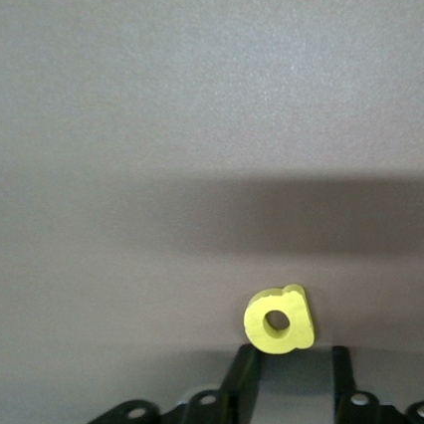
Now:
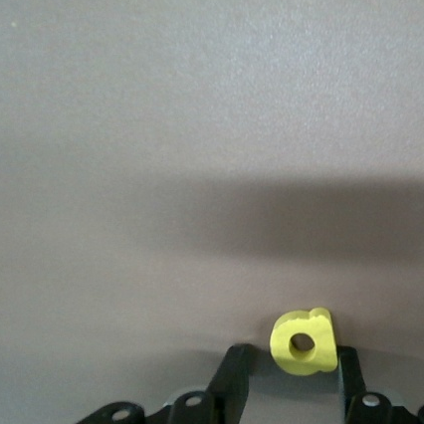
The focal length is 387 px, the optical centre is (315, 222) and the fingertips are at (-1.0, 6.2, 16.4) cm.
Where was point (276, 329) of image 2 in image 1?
[249, 308]
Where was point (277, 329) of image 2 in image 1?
[250, 308]
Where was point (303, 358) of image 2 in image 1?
[279, 336]
